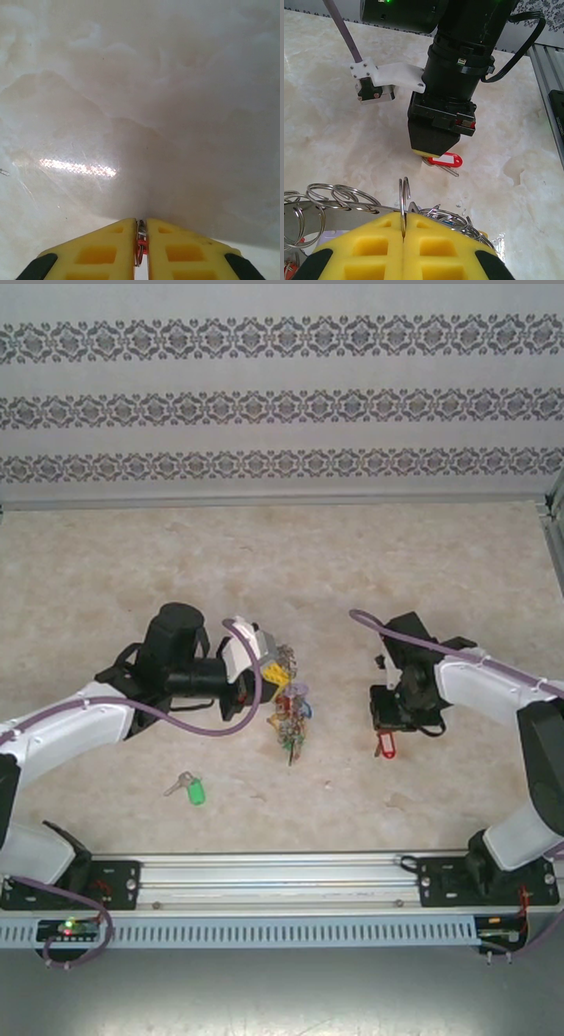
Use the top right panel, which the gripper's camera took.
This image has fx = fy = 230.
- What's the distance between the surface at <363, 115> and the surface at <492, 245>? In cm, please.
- 24.6 cm
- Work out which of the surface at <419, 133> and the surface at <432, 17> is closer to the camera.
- the surface at <432, 17>
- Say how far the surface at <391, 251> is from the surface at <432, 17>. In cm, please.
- 16.8 cm
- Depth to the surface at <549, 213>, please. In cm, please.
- 29.1 cm
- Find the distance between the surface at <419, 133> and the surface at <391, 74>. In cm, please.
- 6.9 cm
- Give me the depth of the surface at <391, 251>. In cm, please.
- 6.3 cm
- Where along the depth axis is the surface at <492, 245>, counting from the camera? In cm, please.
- 24.9 cm
